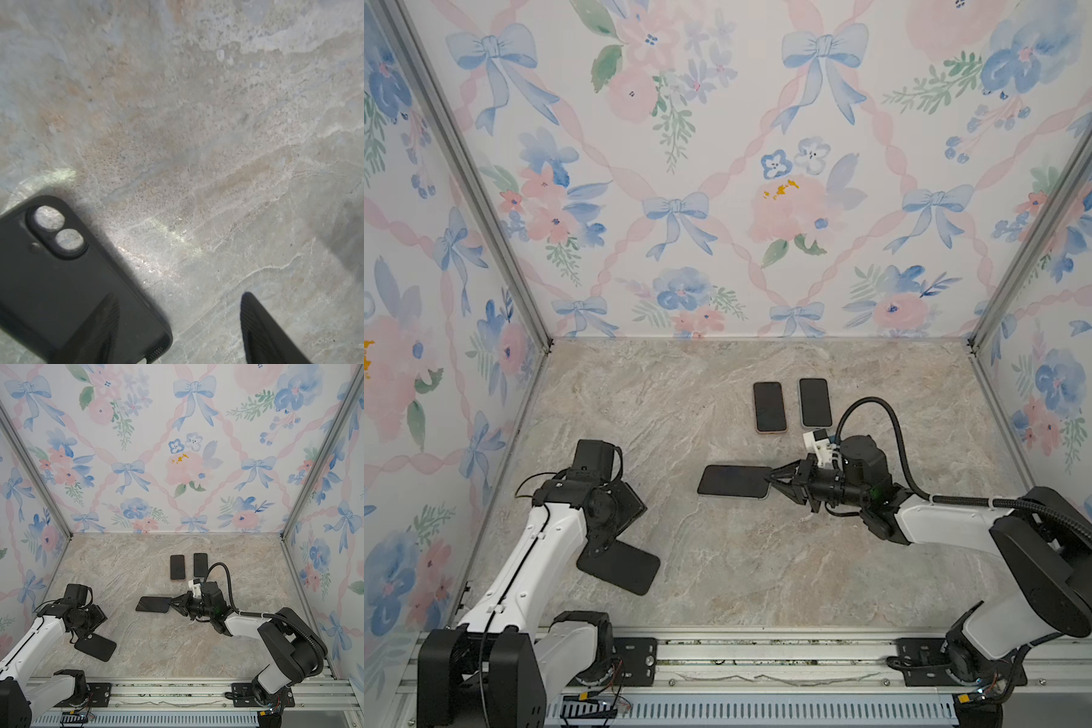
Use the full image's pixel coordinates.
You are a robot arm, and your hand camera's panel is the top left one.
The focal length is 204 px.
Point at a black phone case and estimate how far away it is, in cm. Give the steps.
Location: (44, 284)
Edges: (14, 339), (109, 255)
Size in pixels = √((109 - 14)² + (339 - 255)²) = 127 px
True size ≈ 8.0 cm
Distance = focal length × true size / size in pixels = 204 × 8.0 / 127 = 12.9 cm
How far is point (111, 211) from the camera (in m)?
0.13
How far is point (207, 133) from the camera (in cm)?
13.8
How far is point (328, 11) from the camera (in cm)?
14.1
